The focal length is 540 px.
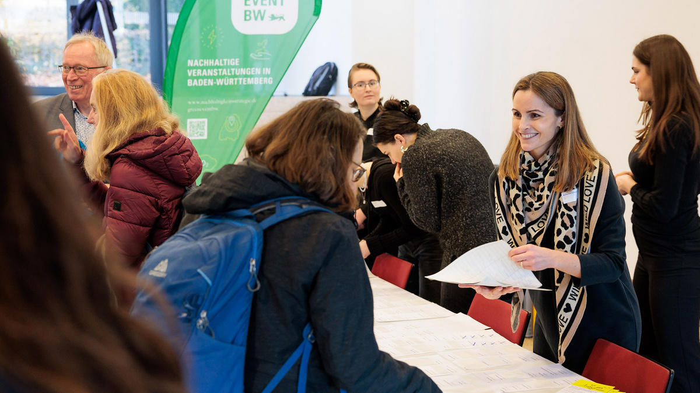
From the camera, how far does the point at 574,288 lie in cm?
184

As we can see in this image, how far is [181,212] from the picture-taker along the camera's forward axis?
83.4 inches

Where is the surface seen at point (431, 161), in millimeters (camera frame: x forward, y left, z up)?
(2645, -396, 172)

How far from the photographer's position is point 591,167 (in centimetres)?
179

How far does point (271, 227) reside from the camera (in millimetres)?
1243

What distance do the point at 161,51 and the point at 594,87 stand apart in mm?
4924

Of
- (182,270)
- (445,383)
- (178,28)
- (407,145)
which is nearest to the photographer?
(182,270)

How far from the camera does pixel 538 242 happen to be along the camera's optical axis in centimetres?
195

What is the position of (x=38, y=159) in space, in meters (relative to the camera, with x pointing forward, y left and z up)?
(0.42, 0.24, 0.03)

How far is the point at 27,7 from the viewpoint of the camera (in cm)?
612

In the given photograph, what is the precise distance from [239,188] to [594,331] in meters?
1.31

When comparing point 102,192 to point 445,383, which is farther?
point 102,192

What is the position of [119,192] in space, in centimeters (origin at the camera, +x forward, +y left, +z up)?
(198, 84, 1)

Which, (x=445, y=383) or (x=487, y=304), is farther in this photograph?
(x=487, y=304)

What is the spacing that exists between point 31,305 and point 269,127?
1026 mm

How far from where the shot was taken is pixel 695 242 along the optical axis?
2.41 metres

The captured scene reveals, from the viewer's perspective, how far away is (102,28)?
5496 mm

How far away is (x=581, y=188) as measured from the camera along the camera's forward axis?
1.79 meters

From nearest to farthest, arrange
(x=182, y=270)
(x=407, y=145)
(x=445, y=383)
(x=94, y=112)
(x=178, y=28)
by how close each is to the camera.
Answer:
(x=182, y=270), (x=445, y=383), (x=94, y=112), (x=407, y=145), (x=178, y=28)

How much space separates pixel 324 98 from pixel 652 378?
122cm

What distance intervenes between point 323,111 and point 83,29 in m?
5.02

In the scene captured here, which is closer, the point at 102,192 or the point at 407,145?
the point at 102,192

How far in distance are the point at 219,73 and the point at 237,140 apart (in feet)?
1.92
